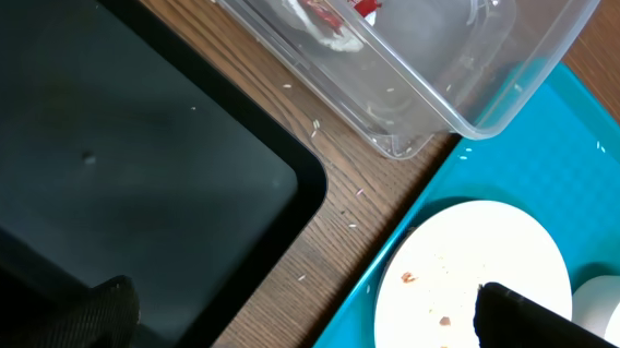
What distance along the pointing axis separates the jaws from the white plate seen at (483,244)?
6.7 inches.
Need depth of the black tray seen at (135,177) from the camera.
9.4 inches.
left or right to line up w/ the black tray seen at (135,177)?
Left.
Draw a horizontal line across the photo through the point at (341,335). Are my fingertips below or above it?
Above.
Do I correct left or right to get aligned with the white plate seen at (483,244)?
Right.
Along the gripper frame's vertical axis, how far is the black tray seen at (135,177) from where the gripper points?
Down by 1.5 inches.
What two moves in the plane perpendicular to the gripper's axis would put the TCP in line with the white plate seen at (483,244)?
Right by 5.9 inches, down by 4.6 inches.
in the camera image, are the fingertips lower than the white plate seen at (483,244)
Yes.
